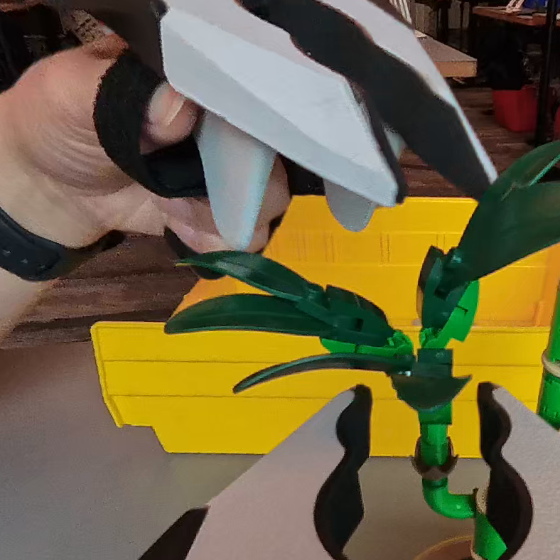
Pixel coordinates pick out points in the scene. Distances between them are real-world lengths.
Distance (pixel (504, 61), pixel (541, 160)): 465.5 cm
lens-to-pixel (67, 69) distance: 22.4 cm
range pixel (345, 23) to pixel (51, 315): 225.2 cm
